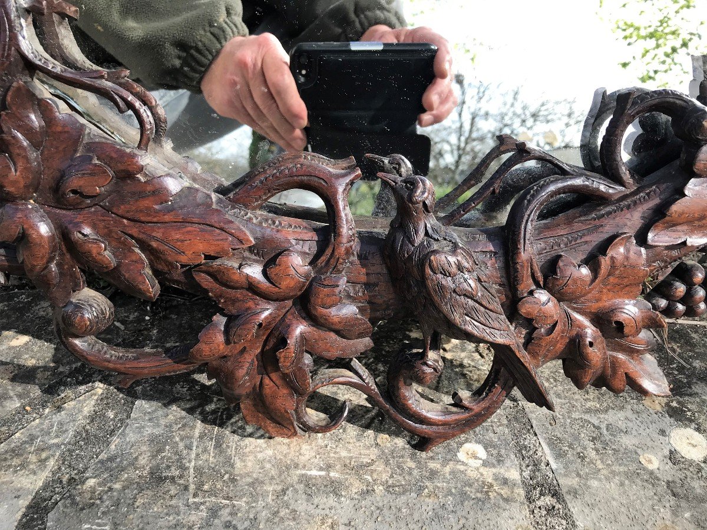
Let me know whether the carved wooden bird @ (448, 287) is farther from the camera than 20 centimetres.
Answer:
Yes.
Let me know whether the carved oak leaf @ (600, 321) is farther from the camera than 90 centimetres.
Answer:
No.
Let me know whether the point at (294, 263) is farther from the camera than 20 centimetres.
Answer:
Yes.
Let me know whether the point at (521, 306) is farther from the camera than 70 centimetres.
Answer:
No.
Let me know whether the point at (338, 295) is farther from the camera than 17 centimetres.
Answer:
Yes.
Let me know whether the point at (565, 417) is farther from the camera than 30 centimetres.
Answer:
Yes.
